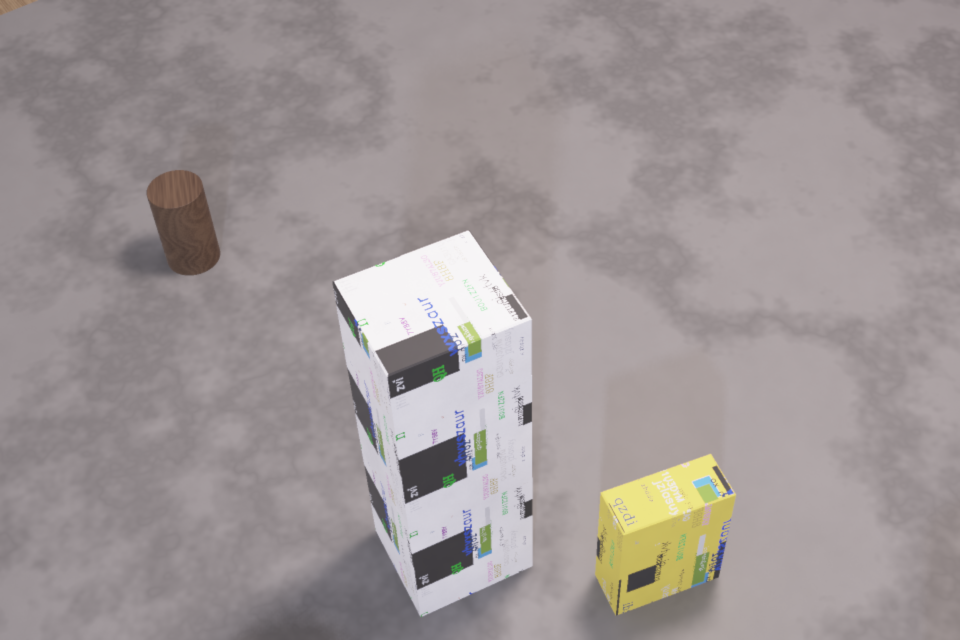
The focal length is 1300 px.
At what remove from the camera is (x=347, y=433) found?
2.754 ft

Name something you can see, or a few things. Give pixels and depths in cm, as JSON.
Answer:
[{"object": "box", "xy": [663, 533], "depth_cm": 69.7}]

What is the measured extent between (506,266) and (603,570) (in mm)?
267

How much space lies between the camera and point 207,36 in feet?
3.680

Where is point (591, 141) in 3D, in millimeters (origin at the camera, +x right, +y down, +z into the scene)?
(87, -139, 1016)

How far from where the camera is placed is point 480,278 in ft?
2.031

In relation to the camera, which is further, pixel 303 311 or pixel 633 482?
pixel 303 311

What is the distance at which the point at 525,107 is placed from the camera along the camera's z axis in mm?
1046

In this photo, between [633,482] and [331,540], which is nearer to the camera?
[633,482]

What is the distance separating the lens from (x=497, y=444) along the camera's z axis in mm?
662

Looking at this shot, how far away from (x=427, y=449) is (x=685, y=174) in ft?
1.418

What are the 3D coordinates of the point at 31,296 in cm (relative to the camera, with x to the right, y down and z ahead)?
(-32.0, -1.7, 92.8)

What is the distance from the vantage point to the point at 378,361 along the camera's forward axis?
0.589m

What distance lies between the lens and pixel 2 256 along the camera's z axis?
3.133 ft

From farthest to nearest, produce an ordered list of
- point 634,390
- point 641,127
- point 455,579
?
point 641,127, point 634,390, point 455,579

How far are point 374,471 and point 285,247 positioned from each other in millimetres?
287

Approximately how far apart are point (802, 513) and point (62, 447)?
1.538 ft

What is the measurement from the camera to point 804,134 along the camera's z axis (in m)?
1.014
